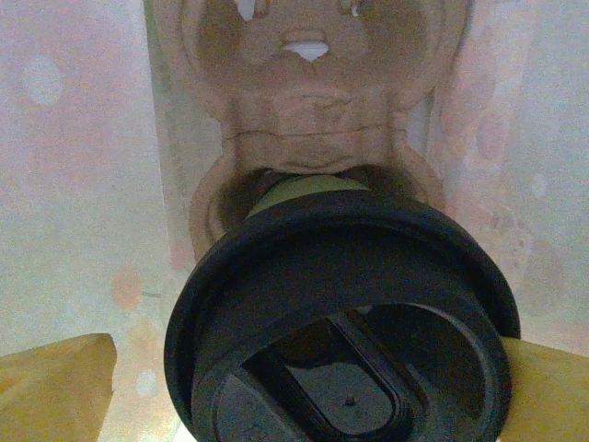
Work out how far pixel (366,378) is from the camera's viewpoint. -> I'd estimate 0.099 metres.
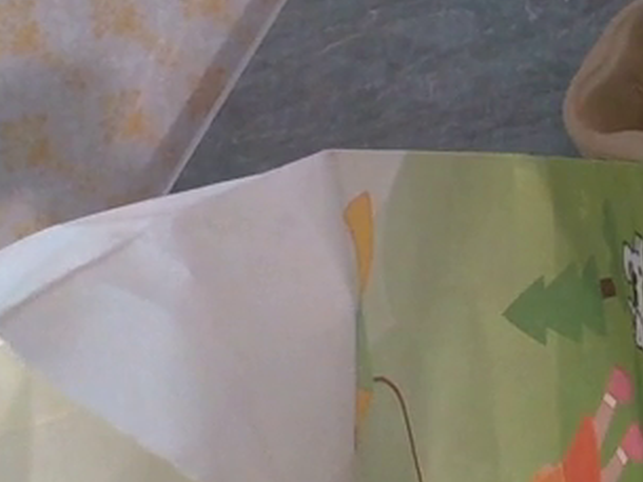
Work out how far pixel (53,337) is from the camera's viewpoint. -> I'd estimate 0.075 metres.
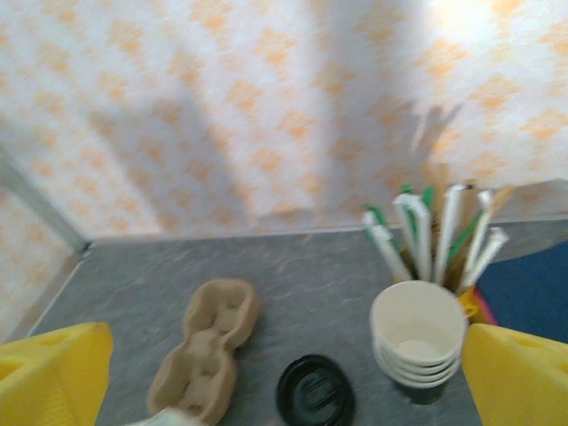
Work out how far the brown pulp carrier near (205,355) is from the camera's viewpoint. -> I'd estimate 0.484 metres.
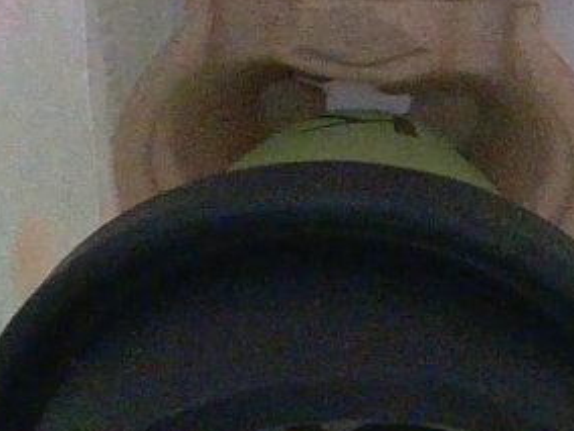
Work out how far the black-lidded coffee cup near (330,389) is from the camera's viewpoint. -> I'd estimate 0.064 metres.
